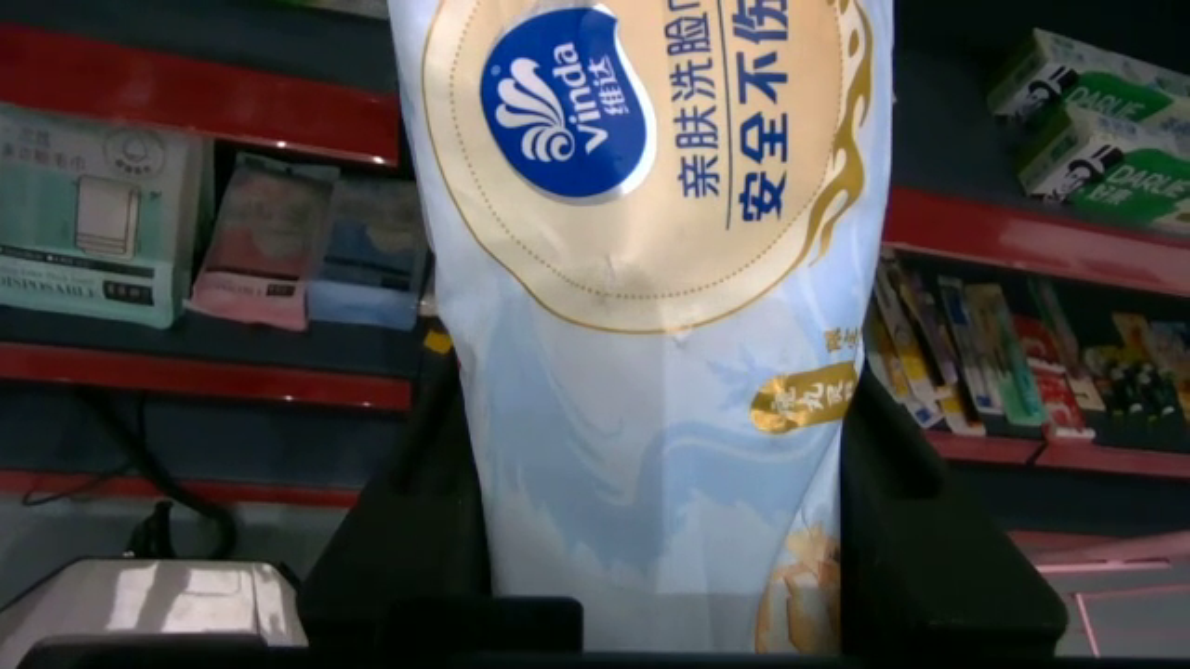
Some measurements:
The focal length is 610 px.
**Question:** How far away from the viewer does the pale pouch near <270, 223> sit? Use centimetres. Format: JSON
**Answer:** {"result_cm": 69.8}

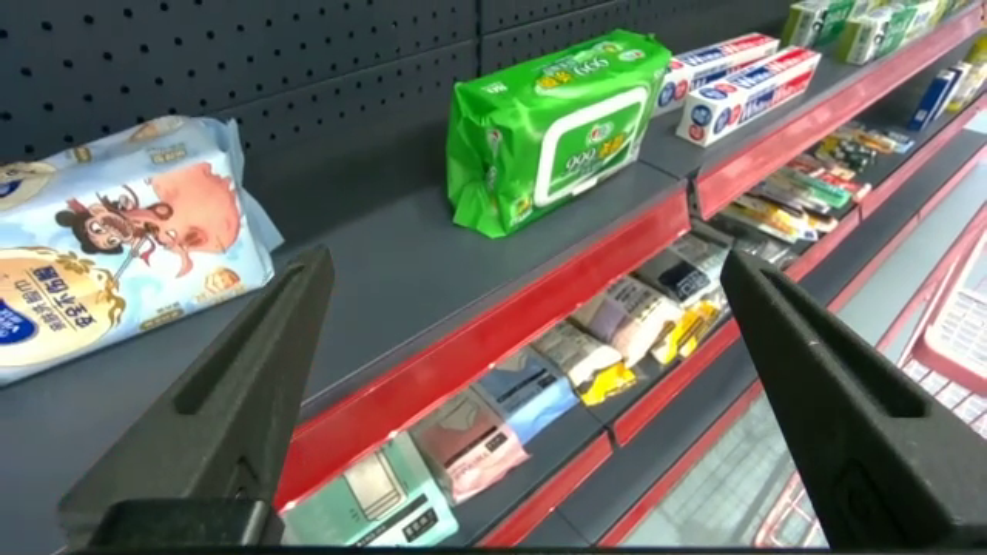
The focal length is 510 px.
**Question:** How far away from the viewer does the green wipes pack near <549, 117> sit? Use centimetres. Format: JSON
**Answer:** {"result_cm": 34.7}

